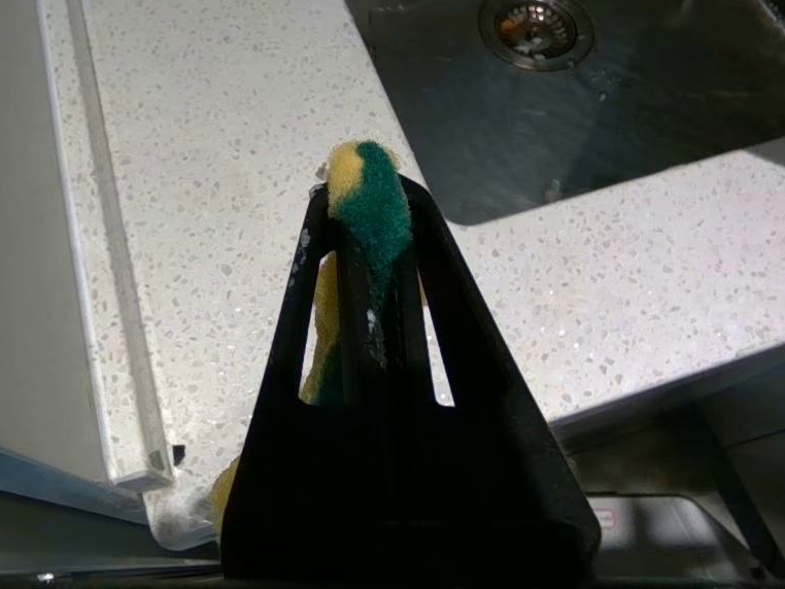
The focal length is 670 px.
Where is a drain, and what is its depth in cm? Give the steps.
Position in the image: (537, 29)
Edge pixels: (479, 26), (591, 26)
Size in the image = 591 - 479 = 112 px
Actual size ≈ 11.9 cm
Distance = focal length * actual size / size in the image = 670 * 11.9 / 112 = 71.2 cm
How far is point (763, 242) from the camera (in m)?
0.33
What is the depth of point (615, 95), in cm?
65.9
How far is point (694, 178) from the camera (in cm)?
34.3
